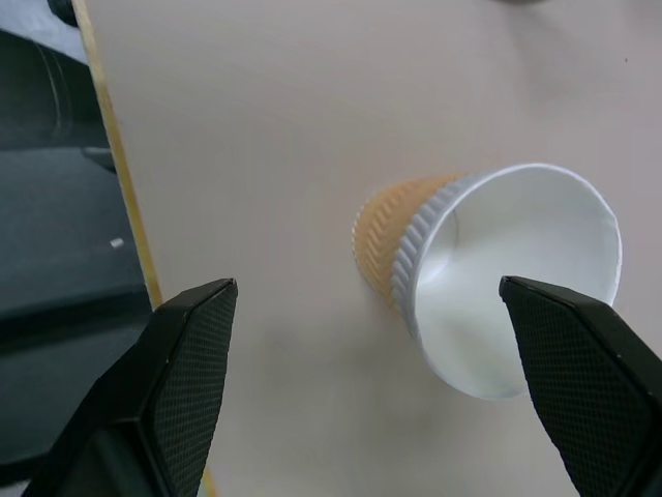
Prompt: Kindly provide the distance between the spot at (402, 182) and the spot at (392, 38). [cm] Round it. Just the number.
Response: 7

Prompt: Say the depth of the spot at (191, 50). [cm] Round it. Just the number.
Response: 17

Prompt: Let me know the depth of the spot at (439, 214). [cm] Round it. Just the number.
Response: 12

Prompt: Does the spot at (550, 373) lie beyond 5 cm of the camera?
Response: yep

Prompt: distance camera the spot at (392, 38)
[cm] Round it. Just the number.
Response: 19

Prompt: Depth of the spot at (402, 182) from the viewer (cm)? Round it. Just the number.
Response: 20

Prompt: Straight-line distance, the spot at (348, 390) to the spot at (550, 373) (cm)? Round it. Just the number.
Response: 15

